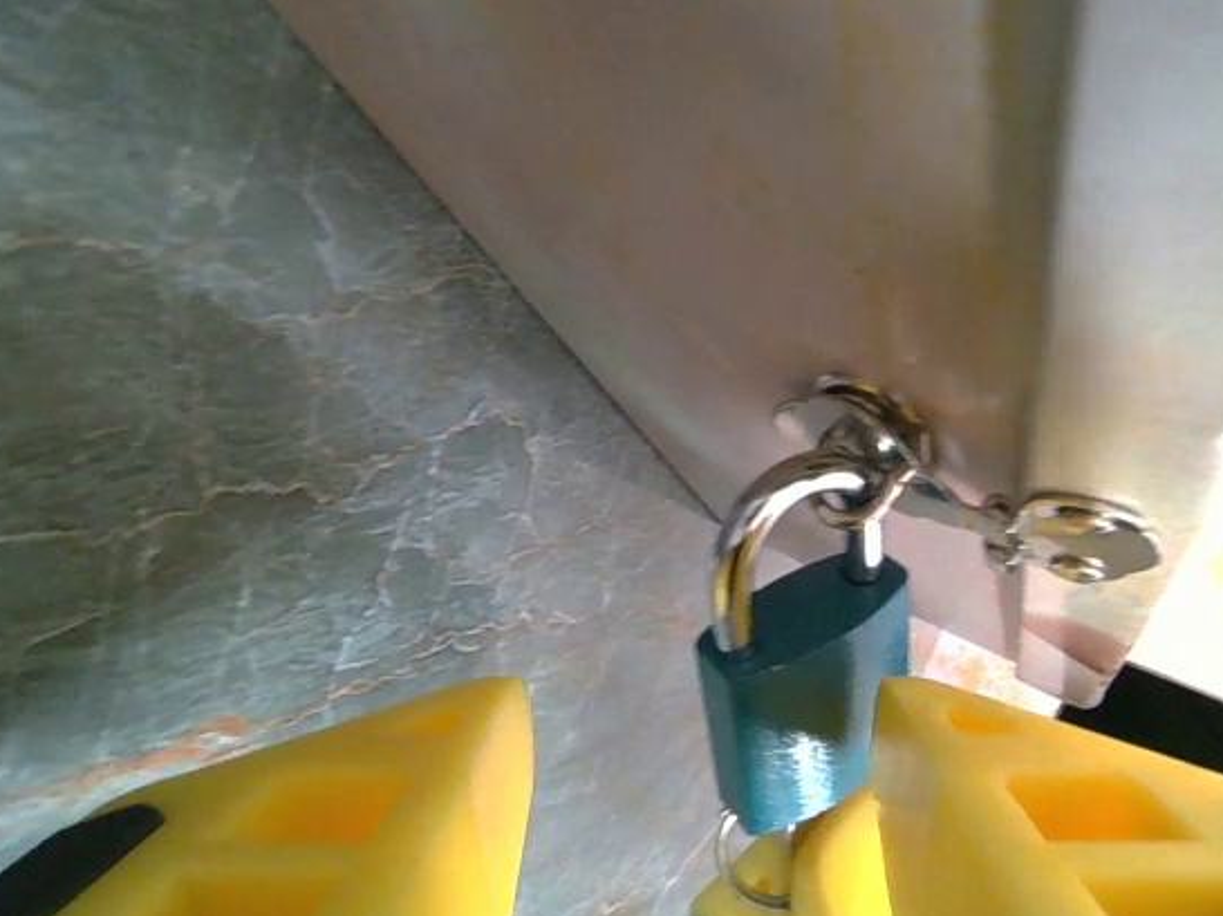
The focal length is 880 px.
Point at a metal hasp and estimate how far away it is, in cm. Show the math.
Location: (1087, 538)
Edge pixels: (782, 404), (1139, 572)
Size in the image = sqrt((1139 - 782)**2 + (572 - 404)**2) = 395 px
Actual size ~ 3.5 cm
Depth = focal length * actual size / size in the image = 880 * 3.5 / 395 = 7.8 cm
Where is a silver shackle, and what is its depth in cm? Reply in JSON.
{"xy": [807, 475], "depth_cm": 7.9}
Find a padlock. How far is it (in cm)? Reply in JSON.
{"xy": [794, 659], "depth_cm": 8.5}
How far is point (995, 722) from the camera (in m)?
0.08
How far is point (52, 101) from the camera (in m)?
0.07
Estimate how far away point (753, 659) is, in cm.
8.5
